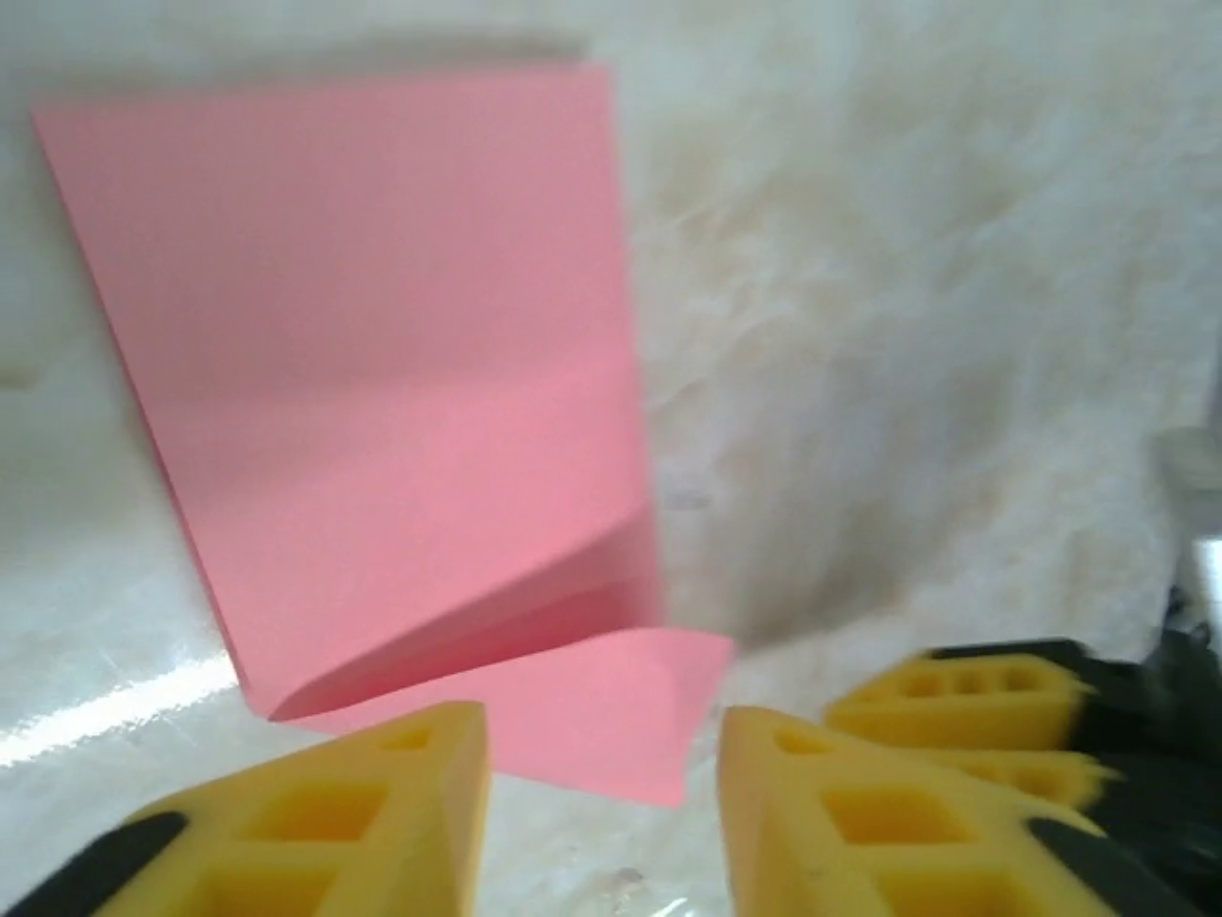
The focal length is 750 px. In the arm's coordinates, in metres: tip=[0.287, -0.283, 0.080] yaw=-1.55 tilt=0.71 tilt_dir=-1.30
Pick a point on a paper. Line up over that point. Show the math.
Paper: at (382, 383)
Going straight down, the gripper lands at: (379, 562)
Error right in the picture ≈ 0.004 m
Error up in the picture ≈ 0.034 m
Picture right, in the arm's axes = (cos(yaw), sin(yaw)) = (cos(-1.55), sin(-1.55)) = (0.021, -1.000)
Picture up, in the arm's axes = (-sin(yaw), cos(yaw)) = (1.000, 0.021)
Move = error right × picture right + error up × picture up = 0.004 × (0.021, -1.000) + 0.034 × (1.000, 0.021) = (0.034, -0.003) m
Target = tip + move = (0.287, -0.283) + (0.034, -0.003) = (0.321, -0.286) m
Distance to move = √(0.034² + (-0.003)²) = 0.034 m
Lined up before the move (within 0.02 m)? 0.034 ≥ 0.02, so no
